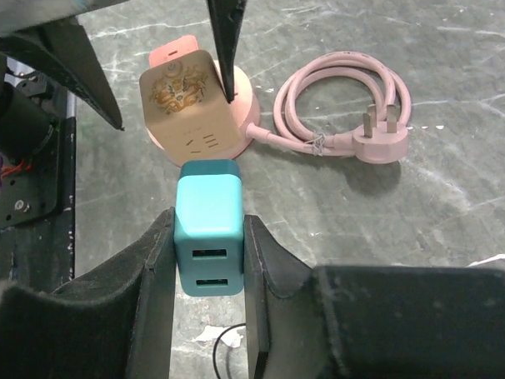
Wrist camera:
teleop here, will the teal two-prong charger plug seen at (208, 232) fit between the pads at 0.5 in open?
no
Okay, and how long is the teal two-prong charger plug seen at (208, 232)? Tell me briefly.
Roughly 2.2 in at its longest.
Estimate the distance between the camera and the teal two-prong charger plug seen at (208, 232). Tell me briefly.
Close to 5.0 in.
